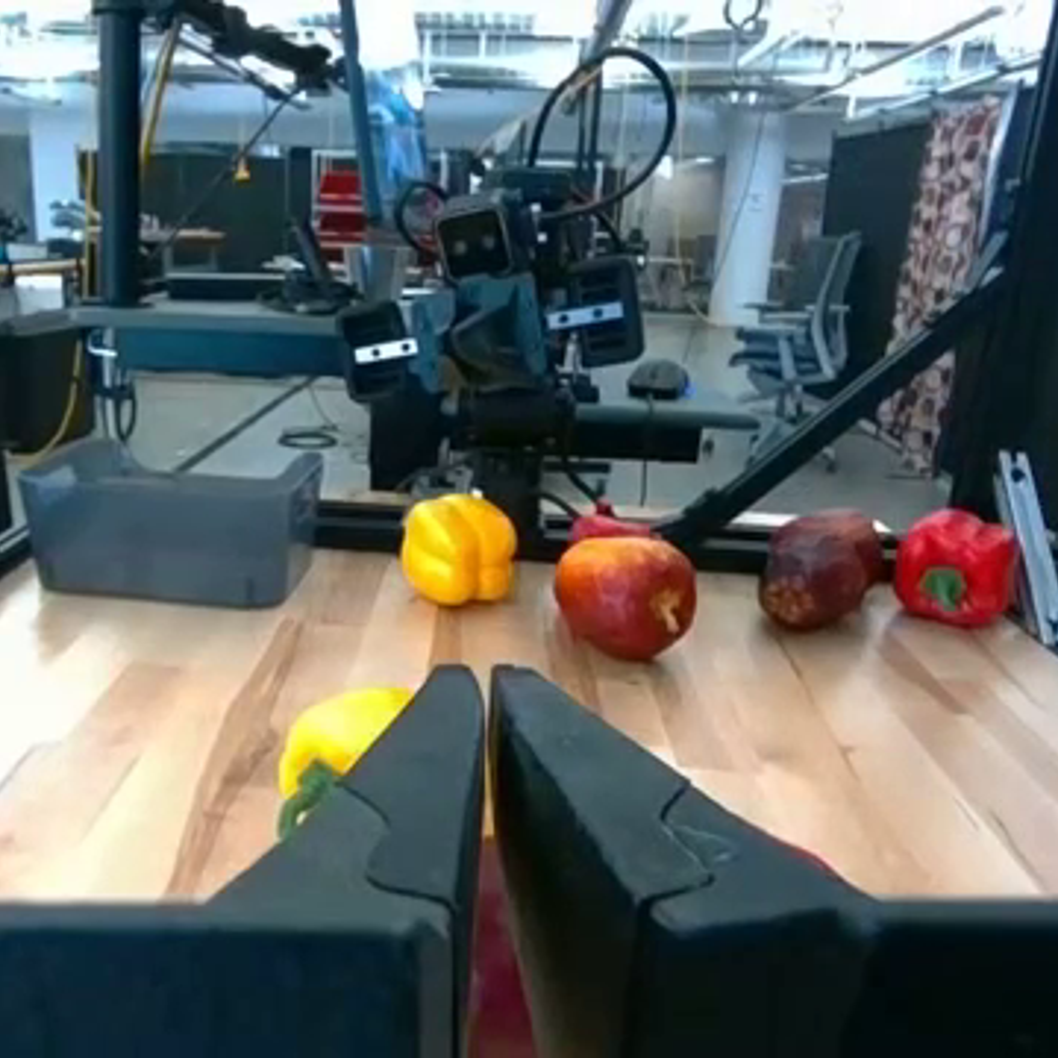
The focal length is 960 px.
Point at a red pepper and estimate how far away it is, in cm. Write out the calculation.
Position in the image: (956, 559)
Edges: (942, 621), (969, 513)
Size in pixels = sqrt((969 - 942)**2 + (621 - 513)**2) = 111 px
Real size ~ 7.6 cm
Depth = focal length * real size / size in pixels = 960 * 7.6 / 111 = 65.7 cm
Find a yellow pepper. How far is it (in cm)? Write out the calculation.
Position in the image: (459, 533)
Edges: (404, 549), (515, 549)
Size in pixels = 515 - 404 = 111 px
Real size ~ 7.7 cm
Depth = focal length * real size / size in pixels = 960 * 7.7 / 111 = 66.6 cm
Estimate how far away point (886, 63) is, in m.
4.891
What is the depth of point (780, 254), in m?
5.545
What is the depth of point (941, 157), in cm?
483.3
